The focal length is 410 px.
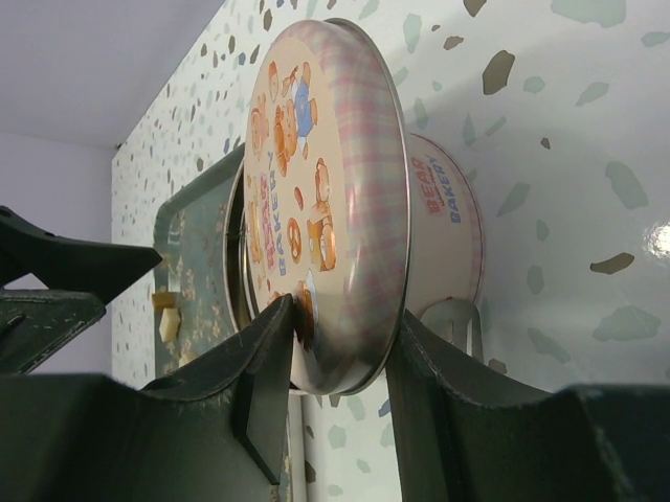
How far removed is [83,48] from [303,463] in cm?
57.3

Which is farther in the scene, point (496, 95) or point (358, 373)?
point (496, 95)

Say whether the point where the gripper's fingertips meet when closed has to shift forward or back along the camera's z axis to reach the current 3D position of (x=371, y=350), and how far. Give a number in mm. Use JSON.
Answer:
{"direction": "back", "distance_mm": 39}

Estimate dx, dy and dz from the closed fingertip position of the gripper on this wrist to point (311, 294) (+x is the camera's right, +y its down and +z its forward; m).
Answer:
(-0.008, -0.007, -0.024)

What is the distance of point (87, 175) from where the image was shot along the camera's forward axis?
0.860 meters

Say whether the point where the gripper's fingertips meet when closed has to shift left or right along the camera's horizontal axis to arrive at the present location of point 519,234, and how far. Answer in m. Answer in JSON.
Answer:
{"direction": "right", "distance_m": 0.076}

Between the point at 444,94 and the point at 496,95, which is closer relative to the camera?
the point at 496,95

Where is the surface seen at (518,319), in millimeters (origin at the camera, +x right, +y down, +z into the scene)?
(74, 26, 173)

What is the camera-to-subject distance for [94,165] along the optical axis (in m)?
0.871

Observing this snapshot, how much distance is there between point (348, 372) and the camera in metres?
0.116

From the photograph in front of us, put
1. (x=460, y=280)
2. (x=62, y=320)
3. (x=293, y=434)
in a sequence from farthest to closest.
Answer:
(x=293, y=434) > (x=62, y=320) > (x=460, y=280)

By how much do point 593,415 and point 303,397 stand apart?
0.920 ft

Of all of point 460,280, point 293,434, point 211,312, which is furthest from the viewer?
point 211,312

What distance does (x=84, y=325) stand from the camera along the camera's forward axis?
205mm

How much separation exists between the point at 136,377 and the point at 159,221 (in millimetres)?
293

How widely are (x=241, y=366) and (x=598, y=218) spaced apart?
13.7 cm

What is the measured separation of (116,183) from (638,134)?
0.869 meters

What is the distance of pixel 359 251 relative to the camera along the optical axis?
0.333 ft

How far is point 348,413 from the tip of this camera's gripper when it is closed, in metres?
0.134

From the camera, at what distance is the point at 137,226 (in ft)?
2.184

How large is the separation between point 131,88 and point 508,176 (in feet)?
2.136

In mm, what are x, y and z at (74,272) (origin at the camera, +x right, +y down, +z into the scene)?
(-189, 11, 287)

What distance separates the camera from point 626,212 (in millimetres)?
143

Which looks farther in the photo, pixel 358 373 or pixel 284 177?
pixel 284 177

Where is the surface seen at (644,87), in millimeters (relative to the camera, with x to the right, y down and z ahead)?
(103, -58, 140)

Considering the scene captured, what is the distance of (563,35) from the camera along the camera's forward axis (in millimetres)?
160

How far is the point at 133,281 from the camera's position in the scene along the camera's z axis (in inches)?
11.60
